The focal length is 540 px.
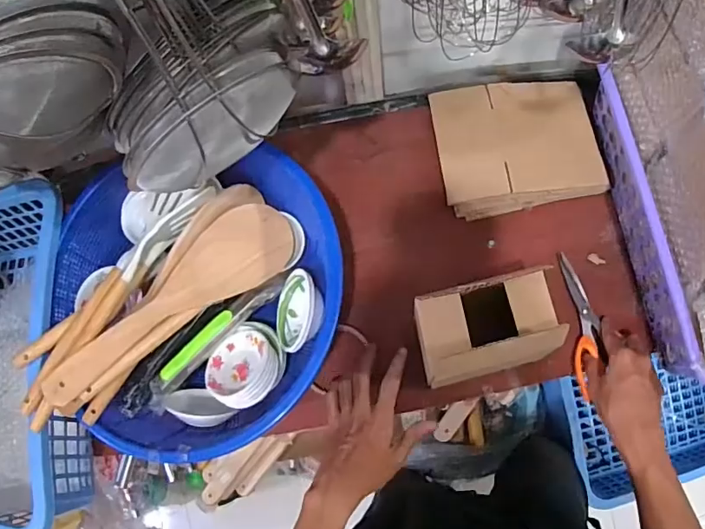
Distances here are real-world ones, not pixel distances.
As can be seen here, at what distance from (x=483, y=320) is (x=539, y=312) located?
5.5 cm

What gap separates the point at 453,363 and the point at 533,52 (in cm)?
47.5

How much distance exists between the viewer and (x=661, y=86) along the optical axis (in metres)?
0.46

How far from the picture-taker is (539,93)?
2.122 feet

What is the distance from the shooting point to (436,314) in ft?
1.65

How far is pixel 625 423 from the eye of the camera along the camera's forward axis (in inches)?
18.18

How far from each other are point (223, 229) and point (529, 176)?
36.5 cm

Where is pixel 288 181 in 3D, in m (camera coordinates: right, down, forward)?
(-0.066, -0.084, 0.540)

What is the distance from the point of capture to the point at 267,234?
0.59 m

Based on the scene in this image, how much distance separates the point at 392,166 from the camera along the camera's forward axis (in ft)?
2.15

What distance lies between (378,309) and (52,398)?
1.257 feet

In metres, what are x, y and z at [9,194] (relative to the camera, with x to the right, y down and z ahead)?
(-0.428, -0.089, 0.557)

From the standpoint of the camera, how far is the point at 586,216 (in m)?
0.64

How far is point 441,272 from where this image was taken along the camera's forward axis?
25.14 inches

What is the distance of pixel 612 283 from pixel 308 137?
16.99 inches

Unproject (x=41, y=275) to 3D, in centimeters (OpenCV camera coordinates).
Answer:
(-34.6, 0.8, 51.8)

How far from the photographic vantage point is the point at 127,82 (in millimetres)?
403
